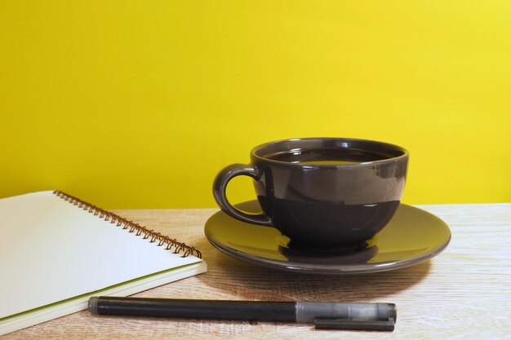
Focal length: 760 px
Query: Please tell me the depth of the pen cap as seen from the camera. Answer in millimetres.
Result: About 380 millimetres
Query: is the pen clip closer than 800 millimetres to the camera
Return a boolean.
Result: True
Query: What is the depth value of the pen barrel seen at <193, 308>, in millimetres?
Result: About 386 millimetres
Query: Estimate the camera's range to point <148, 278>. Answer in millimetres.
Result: About 418 millimetres
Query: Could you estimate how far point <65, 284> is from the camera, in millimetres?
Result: About 403 millimetres
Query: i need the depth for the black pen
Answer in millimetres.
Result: About 383 millimetres
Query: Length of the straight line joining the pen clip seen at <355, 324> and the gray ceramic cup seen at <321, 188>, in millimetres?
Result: About 76 millimetres
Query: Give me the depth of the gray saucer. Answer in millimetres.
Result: About 414 millimetres
